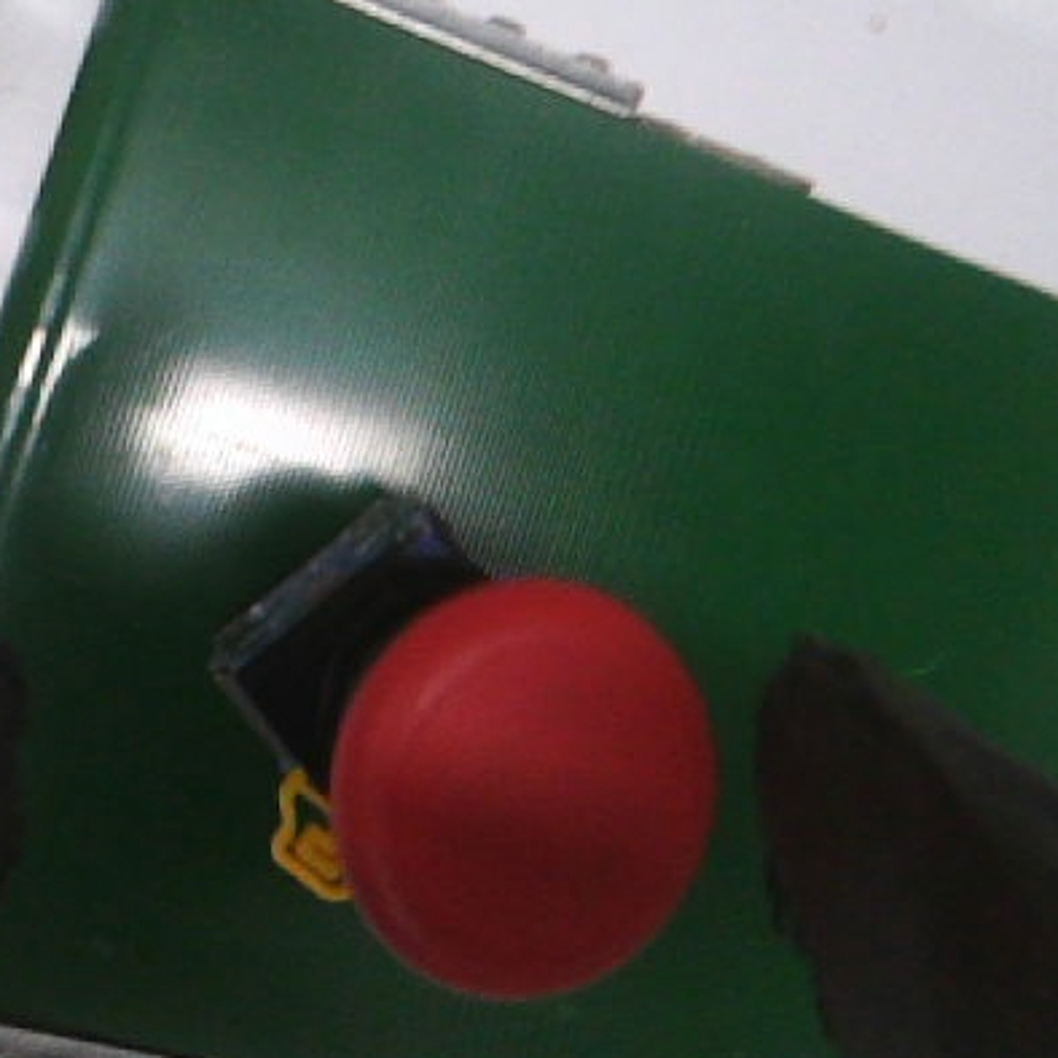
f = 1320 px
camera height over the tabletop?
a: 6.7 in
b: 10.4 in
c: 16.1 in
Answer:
b
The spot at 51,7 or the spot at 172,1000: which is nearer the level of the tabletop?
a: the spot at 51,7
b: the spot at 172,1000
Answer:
a
